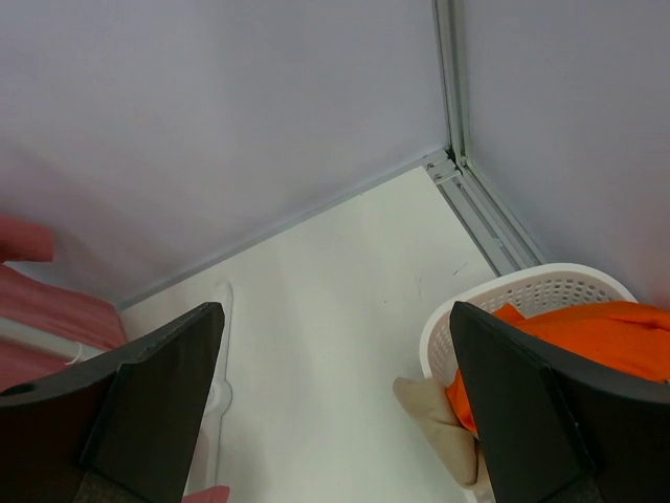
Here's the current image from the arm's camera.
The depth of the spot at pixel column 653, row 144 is 32.6 centimetres.
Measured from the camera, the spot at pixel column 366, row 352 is 58.3 centimetres away.
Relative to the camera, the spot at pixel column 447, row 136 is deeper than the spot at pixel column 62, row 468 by 65.2 centimetres.
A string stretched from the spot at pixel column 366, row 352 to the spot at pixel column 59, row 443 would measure 53.7 centimetres.
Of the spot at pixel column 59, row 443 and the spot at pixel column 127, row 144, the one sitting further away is the spot at pixel column 127, row 144.
